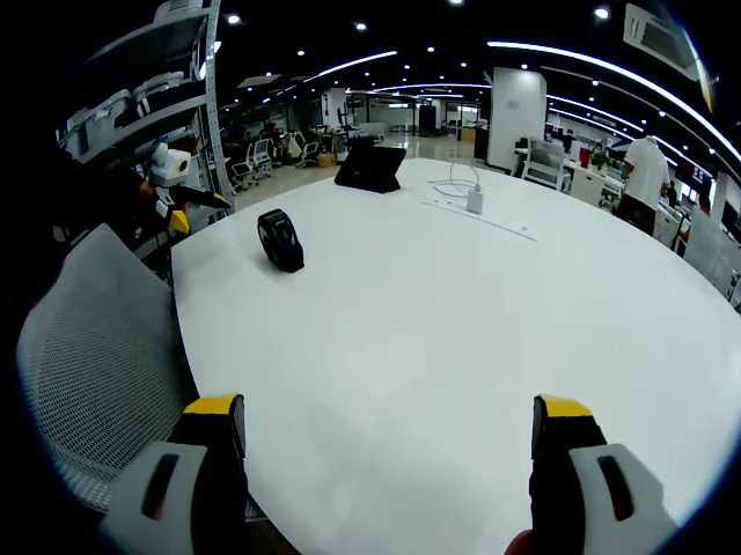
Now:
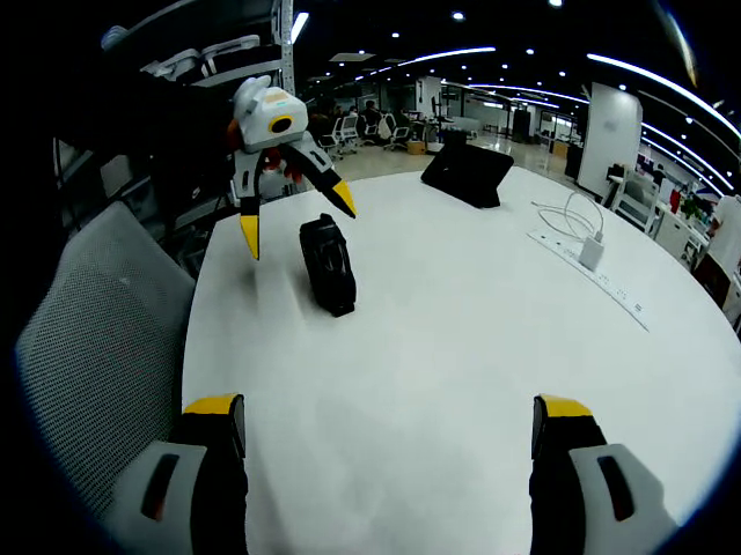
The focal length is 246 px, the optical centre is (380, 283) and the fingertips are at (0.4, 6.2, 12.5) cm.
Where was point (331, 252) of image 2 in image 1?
[284, 227]
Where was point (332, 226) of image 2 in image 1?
[280, 212]
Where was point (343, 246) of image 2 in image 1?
[290, 224]
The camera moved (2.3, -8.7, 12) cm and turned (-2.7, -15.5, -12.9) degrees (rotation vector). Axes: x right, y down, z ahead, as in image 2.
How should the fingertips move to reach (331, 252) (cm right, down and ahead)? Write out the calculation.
Match in image 1: (284, 227)
Lens distortion: too large to triangulate
Depth ≈ 24.1 cm
Right of the camera = (x - centre x) · depth / focal length = (331 - 380) · 24.1 / 246 = -4.8 cm
Down from the camera = (y - centre y) · depth / focal length = (252 - 283) · 24.1 / 246 = -3.0 cm
Offset = (right, down, depth) - fingertips = (-4.8, -3.0, 24.1) - (0.4, 6.2, 12.5) = (-5.2, -9.2, 11.6) cm
Would the fingertips close on that exact spot? no
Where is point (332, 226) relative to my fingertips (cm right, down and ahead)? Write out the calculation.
Match in image 1: (280, 212)
Lens distortion: too large to triangulate
Depth ≈ 24.9 cm
Right of the camera ≈ -4.9 cm
Down from the camera ≈ -6.0 cm
Offset = (right, down, depth) - fingertips = (-4.9, -6.0, 24.9) - (0.4, 6.2, 12.5) = (-5.3, -12.2, 12.4) cm
Would the fingertips close on that exact spot? no
